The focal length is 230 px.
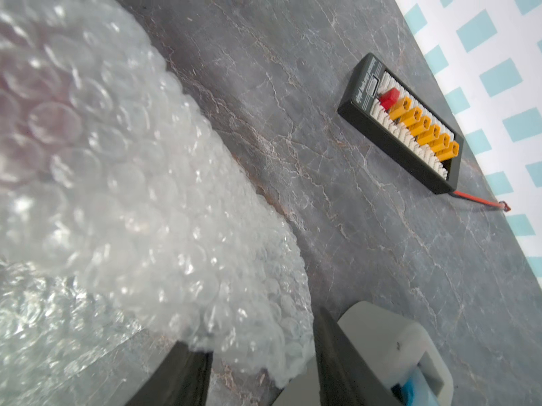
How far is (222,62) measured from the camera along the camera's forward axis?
180mm

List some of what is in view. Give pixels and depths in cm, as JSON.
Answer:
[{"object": "black connector board", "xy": [404, 122], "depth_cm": 22.9}]

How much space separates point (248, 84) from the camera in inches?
7.33

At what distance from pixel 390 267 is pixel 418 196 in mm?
84

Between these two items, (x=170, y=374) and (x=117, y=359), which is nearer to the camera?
(x=170, y=374)

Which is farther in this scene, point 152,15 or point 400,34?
point 400,34

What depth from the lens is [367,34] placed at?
0.261 meters

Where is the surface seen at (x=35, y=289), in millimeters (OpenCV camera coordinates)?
(-122, 42, 114)

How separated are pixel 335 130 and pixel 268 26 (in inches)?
4.27

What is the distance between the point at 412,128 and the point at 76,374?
311 mm

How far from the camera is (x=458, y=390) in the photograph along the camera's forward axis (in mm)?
218

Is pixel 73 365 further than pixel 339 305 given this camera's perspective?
No

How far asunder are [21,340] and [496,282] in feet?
1.358

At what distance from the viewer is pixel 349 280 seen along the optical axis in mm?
191

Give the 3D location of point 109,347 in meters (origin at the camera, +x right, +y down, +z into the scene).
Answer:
(-0.088, 0.073, 0.122)

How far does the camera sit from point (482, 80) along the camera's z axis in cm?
29.9

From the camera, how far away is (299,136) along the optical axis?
0.197 metres

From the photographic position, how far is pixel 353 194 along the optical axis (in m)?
0.209
